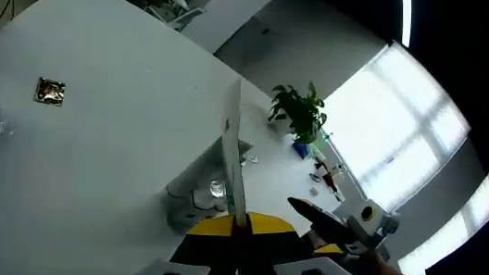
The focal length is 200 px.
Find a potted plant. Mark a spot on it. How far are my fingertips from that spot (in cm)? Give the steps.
Where the fingertips would meet: at (234, 199), depth ~ 12.4 cm
Potted plant: at (293, 107), depth ~ 109.5 cm
Ahead = object depth - fingertip depth = 109.5 - 12.4 = 97.1 cm
Right of the fingertips ~ 32.0 cm
Down from the fingertips ~ -14.3 cm
Distance = sqrt(ahead**2 + right**2 + down**2) = sqrt(97.1**2 + 32.0**2 + (-14.3)**2) = 103.2 cm
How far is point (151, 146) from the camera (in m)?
0.377
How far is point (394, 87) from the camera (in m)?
1.991
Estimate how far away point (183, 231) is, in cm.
29.8
